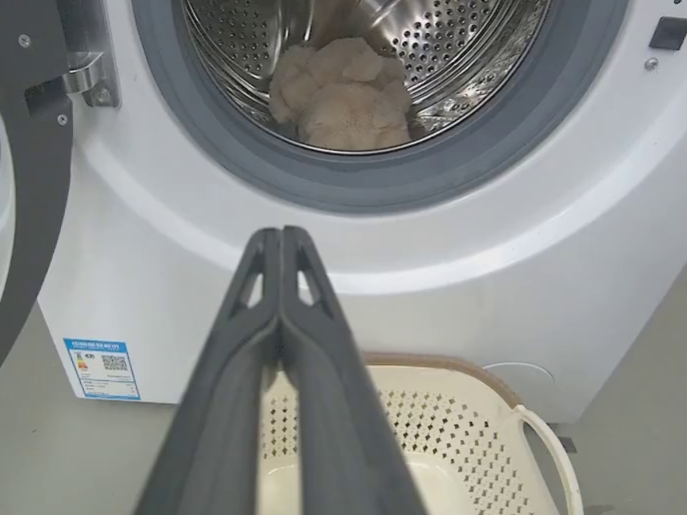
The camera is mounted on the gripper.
How much farther off is the point at (477,104) than the point at (604,98)? Roughly is fine.
0.08 m
How much farther off is the point at (393,28) than the point at (556,232)? Roughly is fine.
0.25 m
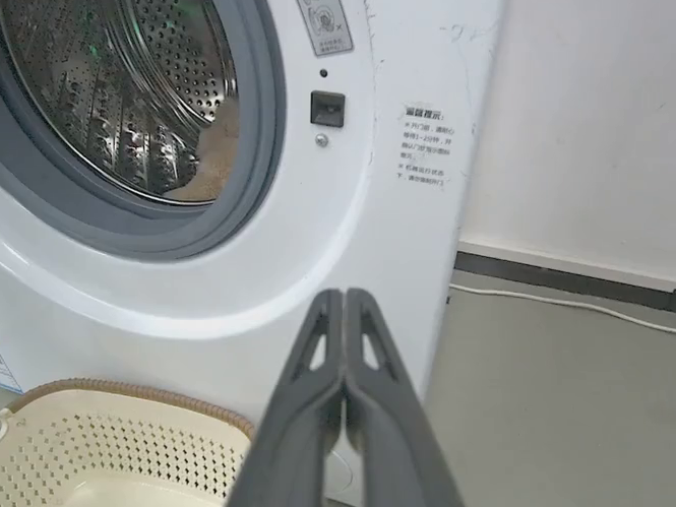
How much farther off is the point at (534,66) than the point at (317,277)? Roughly is fine.
0.37 m
How much farther off is the point at (530,337) than the point at (263,154)? Roughly is fine.
0.48 m
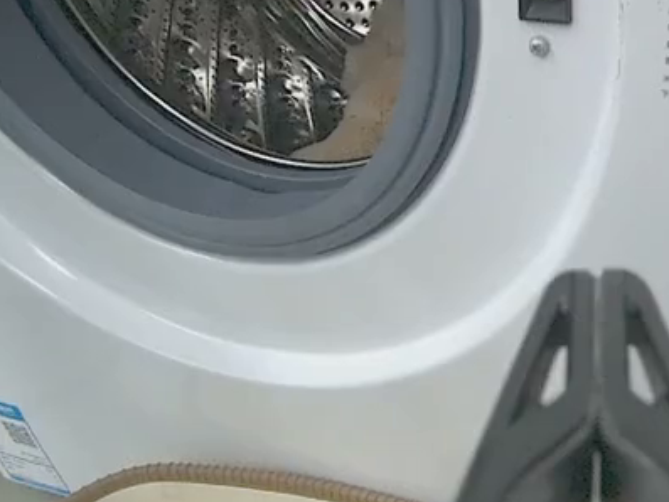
How much farther off is the point at (182,223) than the point at (615,253)? Roughly is fine.
0.17 m
